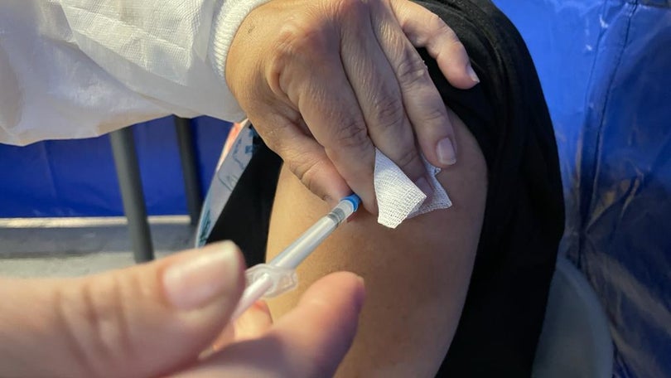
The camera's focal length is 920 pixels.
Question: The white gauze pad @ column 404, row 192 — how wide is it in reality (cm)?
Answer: Something like 4.3 cm.

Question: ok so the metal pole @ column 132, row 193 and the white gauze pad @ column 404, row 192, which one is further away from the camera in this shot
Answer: It would be the metal pole.

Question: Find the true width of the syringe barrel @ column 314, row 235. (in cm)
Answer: I'd put it at 0.9 cm.

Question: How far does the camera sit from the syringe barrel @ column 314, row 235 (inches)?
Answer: 17.4 in or so.

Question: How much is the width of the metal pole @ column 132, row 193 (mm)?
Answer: Roughly 26 mm.

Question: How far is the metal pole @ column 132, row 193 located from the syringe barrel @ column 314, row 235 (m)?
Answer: Close to 0.789 m.

